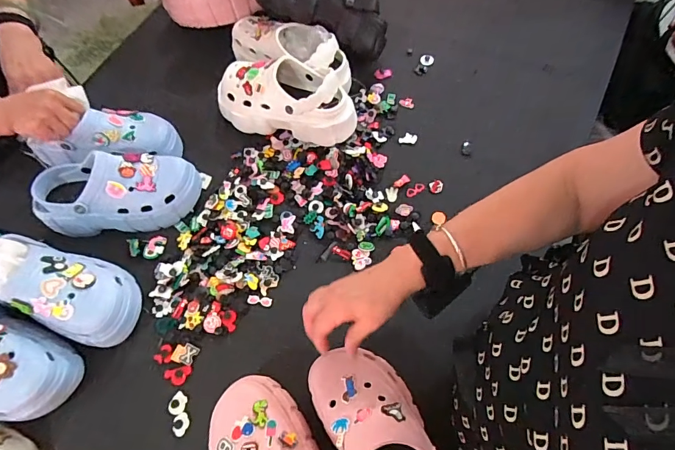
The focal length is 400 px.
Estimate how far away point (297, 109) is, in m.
0.675
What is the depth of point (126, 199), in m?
0.604
